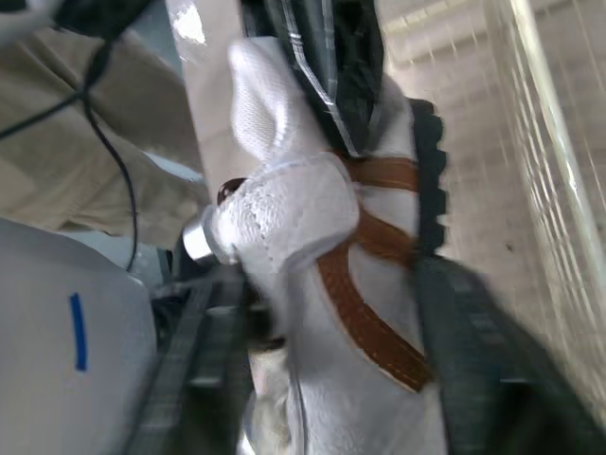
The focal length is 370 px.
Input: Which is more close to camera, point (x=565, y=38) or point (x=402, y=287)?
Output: Point (x=402, y=287) is closer.
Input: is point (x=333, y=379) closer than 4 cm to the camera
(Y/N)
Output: N
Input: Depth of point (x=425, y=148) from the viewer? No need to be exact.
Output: Somewhere near 12 cm.
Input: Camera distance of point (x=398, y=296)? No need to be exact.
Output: Looks like 9 cm.
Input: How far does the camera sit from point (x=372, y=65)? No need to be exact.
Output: Point (x=372, y=65) sits about 11 cm away.
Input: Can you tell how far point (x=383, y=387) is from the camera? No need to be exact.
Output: The camera is 9 cm from point (x=383, y=387).
